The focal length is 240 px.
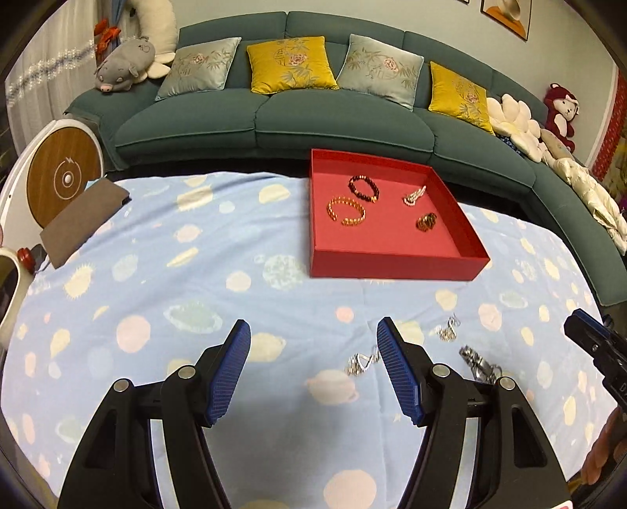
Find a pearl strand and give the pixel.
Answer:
(414, 196)

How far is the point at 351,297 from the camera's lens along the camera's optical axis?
0.27 m

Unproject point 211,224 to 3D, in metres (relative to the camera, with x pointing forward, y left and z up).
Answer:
(0.322, 0.148, 0.056)

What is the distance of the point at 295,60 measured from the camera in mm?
870

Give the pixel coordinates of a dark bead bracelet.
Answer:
[364,187]

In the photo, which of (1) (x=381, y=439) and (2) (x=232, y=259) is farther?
(2) (x=232, y=259)

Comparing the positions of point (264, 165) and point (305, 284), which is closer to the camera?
point (305, 284)

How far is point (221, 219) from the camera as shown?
0.33 meters

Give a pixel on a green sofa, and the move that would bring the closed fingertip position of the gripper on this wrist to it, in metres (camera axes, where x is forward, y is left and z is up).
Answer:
(314, 113), offset (0.647, 0.003, 0.588)

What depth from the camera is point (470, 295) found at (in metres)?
0.29

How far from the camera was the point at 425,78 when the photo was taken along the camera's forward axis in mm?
978

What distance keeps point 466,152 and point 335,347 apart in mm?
1010

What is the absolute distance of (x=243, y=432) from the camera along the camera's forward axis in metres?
0.17

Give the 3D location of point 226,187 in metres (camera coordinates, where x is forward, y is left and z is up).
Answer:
(0.375, 0.148, 0.126)

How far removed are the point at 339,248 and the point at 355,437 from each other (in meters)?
0.23

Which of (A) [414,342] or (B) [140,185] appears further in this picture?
(B) [140,185]

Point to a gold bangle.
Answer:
(346, 211)

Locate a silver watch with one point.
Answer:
[480,364]

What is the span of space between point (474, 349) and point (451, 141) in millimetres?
915

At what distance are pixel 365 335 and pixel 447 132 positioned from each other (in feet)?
3.30

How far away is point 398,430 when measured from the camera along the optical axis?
0.587 ft

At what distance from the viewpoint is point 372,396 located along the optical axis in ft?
0.66

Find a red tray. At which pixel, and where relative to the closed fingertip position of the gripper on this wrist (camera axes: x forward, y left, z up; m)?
[395,262], offset (0.131, -0.090, 0.035)
